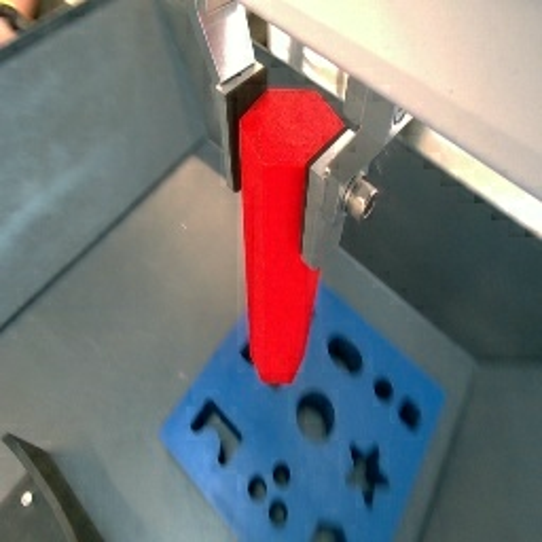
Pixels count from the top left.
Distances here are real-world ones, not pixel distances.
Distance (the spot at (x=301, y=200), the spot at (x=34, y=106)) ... 487 mm
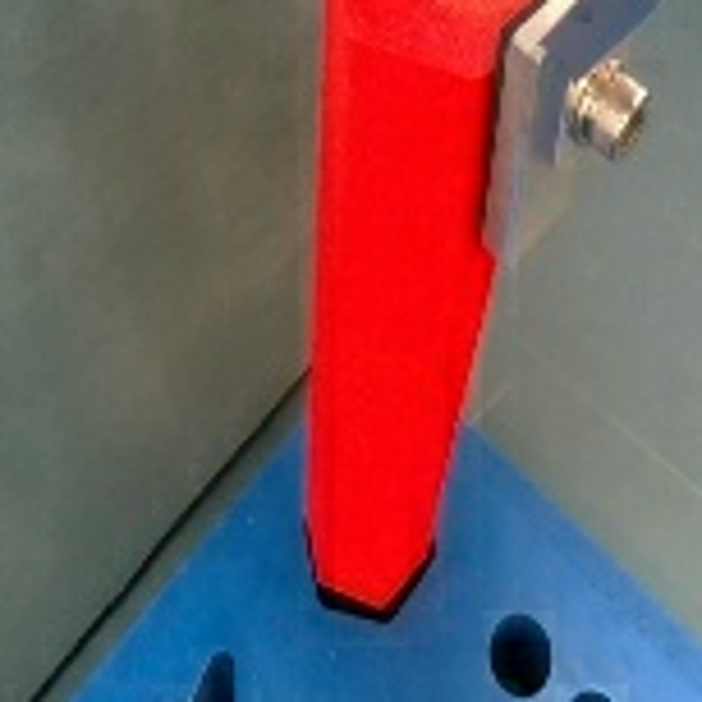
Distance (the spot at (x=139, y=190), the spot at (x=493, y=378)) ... 161 mm
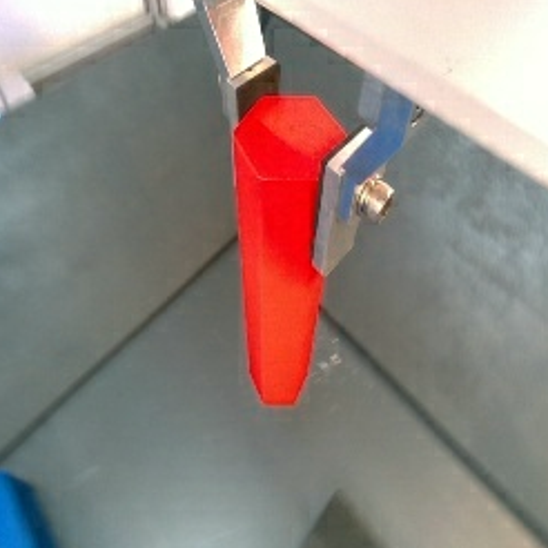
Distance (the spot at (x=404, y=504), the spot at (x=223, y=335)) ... 229 mm
